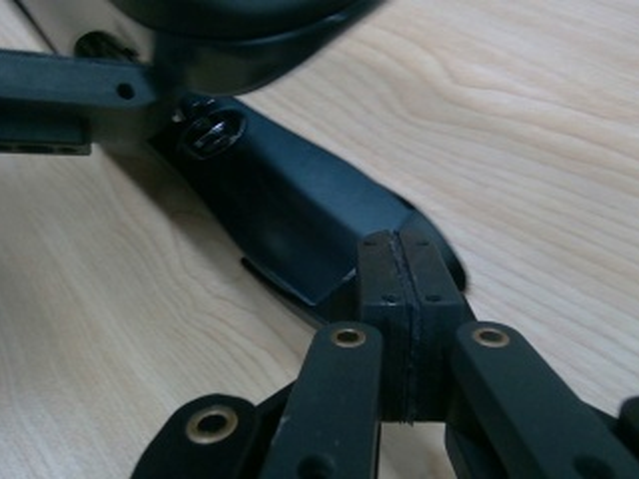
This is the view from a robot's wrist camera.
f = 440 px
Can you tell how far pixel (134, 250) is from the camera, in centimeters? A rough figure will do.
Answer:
Estimated at 17cm.
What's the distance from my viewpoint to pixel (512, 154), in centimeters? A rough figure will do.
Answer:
Approximately 15cm.
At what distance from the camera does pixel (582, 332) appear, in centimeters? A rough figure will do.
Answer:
12cm or so.
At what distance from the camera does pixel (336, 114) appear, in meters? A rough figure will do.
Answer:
It's about 0.18m away.
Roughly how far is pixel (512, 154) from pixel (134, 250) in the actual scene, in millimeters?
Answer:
I get 144mm.
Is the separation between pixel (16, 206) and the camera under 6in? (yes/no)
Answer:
No
